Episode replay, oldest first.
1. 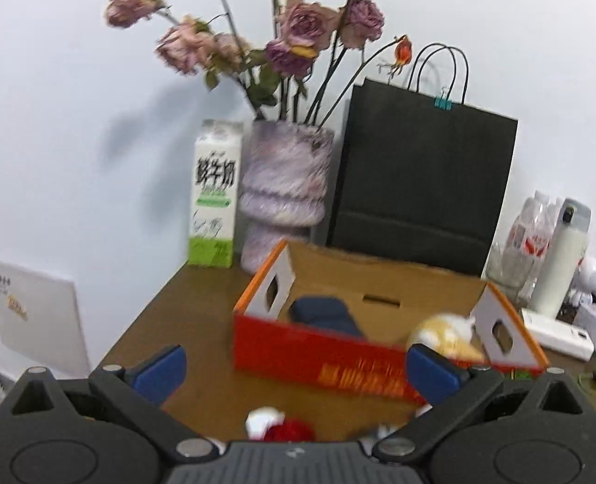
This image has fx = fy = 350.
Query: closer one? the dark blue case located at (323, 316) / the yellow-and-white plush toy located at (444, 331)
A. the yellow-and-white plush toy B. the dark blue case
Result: A
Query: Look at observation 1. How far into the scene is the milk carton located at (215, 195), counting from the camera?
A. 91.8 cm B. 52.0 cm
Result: B
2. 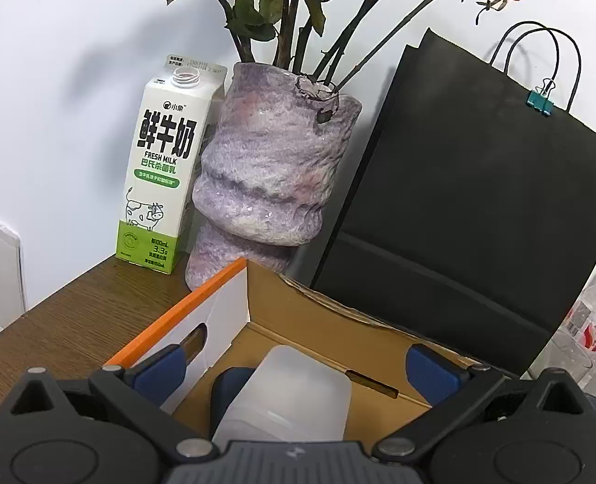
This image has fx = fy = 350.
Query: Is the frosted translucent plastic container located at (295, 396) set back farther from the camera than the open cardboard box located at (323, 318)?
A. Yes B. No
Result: B
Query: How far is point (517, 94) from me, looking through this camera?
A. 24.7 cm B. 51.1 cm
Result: A
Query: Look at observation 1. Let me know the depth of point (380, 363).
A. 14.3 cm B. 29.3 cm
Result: B
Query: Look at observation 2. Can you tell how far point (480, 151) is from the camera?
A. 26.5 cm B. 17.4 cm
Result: A
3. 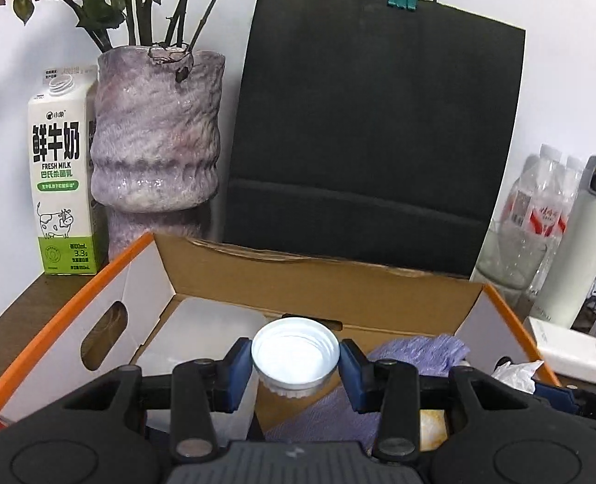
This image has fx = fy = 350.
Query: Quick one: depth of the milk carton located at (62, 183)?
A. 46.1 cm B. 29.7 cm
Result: B
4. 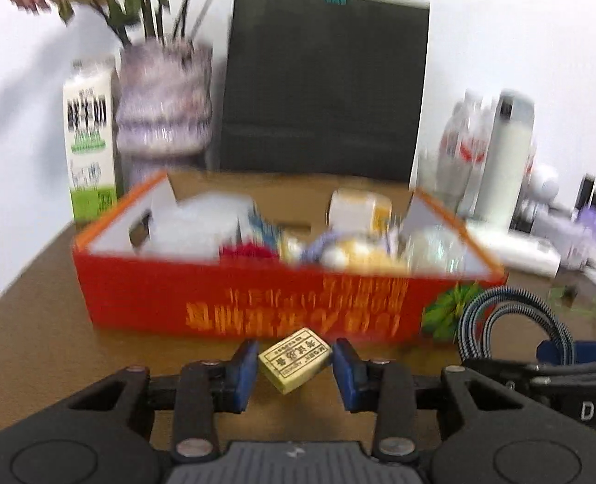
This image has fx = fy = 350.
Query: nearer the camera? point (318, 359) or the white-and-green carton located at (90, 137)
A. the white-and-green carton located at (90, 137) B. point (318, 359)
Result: B
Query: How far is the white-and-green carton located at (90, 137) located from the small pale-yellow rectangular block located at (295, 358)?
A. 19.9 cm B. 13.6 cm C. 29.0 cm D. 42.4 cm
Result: D
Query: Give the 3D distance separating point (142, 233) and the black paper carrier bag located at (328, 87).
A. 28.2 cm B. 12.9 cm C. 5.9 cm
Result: A
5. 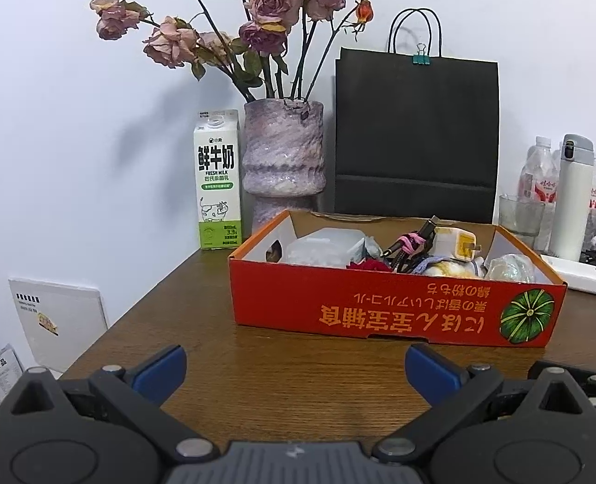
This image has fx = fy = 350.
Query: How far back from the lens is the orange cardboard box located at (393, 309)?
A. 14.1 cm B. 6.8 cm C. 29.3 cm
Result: C
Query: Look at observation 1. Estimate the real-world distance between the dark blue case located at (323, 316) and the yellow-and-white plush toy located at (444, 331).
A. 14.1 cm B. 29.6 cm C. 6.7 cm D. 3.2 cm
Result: A
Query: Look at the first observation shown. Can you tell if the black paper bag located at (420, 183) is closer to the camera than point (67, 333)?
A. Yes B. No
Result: A
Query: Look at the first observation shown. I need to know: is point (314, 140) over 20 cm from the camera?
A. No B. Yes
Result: B
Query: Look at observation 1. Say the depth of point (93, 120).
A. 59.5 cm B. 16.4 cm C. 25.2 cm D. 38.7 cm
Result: A
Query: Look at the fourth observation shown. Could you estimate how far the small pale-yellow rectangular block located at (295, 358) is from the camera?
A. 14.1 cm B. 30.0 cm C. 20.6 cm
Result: A
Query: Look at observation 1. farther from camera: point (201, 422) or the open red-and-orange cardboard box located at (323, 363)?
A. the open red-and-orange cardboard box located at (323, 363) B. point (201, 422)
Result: A
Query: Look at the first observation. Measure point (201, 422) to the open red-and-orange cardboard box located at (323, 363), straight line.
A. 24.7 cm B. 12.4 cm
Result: B
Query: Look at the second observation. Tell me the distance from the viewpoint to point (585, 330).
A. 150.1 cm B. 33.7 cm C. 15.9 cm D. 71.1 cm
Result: B
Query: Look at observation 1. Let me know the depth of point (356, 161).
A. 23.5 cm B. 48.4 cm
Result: B
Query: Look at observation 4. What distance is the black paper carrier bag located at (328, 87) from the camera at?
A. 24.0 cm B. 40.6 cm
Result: B
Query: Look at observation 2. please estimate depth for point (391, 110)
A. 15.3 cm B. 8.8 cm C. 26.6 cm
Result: C
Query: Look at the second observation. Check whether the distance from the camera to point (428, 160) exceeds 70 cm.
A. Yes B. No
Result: B
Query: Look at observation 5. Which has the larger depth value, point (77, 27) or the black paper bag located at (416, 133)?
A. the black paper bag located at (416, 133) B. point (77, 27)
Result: B
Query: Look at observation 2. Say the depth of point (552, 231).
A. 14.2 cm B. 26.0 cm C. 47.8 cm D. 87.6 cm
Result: B
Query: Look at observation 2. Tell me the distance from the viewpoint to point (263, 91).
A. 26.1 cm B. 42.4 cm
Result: A
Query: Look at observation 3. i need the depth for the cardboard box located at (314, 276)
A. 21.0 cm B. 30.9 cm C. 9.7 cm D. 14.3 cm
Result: B
